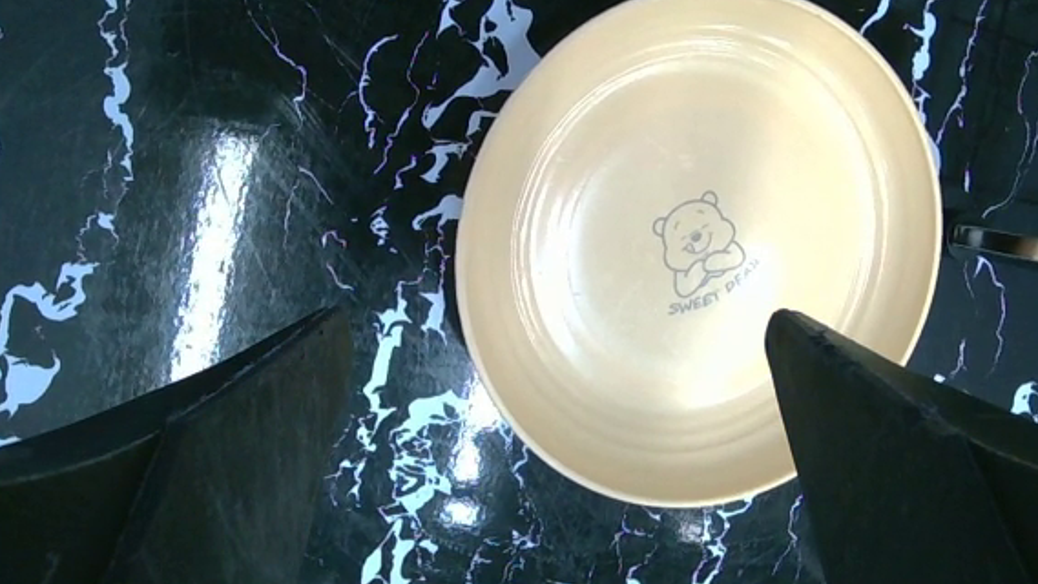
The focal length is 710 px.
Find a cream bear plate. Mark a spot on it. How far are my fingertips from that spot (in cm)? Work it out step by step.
Where the fingertips would meet: at (564, 327), depth ≈ 14.9 cm
Cream bear plate: at (710, 163), depth ≈ 28.4 cm
Ahead = object depth - fingertip depth = 28.4 - 14.9 = 13.5 cm
Right of the fingertips ≈ 5.6 cm
Down from the fingertips ≈ -4.8 cm
Total distance = √(ahead² + right² + down²) = √(13.5² + 5.6² + (-4.8)²) = 15.4 cm
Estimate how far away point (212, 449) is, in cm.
9.0
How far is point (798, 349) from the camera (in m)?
0.13
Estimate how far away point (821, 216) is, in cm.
29.9
